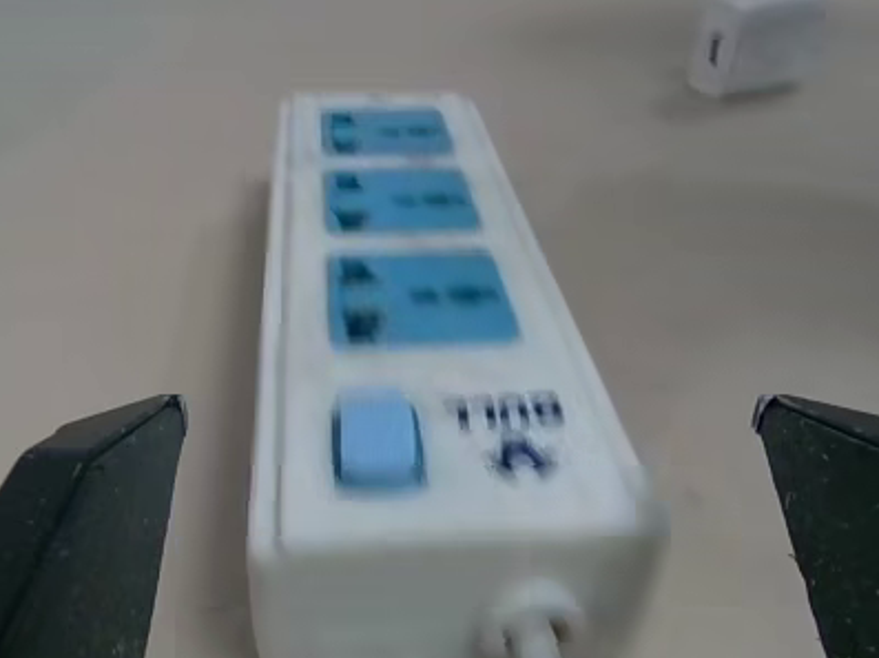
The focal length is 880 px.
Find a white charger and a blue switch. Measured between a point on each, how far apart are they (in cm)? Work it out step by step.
White charger: pixel (758, 36), depth ≈ 33.1 cm
Blue switch: pixel (375, 419), depth ≈ 12.6 cm
Difference across the image ≈ 19.5 cm
Depth difference = 33.1 - 12.6 = 20.5 cm
Distance = √(difference across the image² + depth difference²) = √(19.5² + 20.5²) = 28.3 cm
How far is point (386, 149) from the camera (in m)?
0.21
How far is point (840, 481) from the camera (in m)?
0.08
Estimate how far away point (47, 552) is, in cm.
6.6
